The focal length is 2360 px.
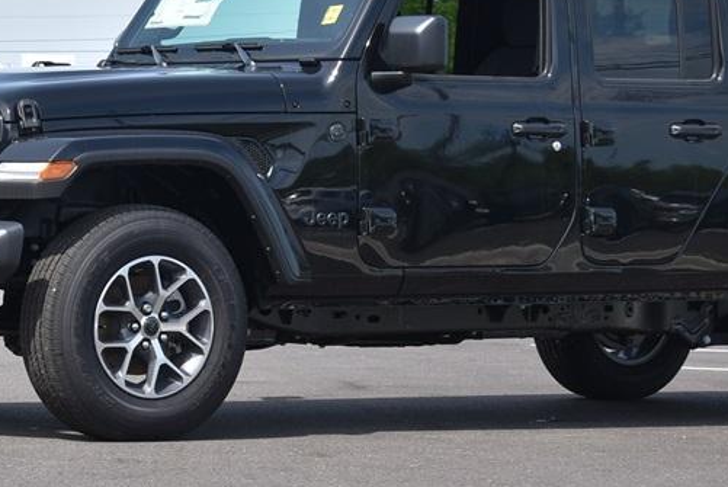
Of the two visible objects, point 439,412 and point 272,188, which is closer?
point 272,188

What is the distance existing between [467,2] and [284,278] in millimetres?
1720

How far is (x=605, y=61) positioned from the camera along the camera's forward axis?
1013 cm

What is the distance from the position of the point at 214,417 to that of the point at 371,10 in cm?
193

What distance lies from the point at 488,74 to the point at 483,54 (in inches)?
8.4

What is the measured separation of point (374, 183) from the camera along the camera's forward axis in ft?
31.0

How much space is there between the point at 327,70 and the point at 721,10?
203 centimetres

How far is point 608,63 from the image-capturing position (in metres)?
10.1

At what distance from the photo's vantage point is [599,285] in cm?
1006

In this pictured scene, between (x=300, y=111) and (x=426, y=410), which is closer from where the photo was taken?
(x=300, y=111)

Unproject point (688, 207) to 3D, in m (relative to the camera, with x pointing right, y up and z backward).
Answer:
(1.39, 0.16, -10.13)

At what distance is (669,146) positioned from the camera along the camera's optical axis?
10.1 metres

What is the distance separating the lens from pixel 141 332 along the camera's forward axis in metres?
8.97

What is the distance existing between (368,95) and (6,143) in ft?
4.96

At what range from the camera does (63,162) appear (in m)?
8.72

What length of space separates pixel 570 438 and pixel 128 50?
2.52 m

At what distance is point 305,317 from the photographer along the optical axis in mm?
9699

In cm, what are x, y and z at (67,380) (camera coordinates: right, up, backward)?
(-110, -50, -878)

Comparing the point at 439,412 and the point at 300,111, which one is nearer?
the point at 300,111

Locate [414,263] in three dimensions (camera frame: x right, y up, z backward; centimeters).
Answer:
(21, -8, -958)

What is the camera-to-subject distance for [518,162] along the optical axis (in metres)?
9.74
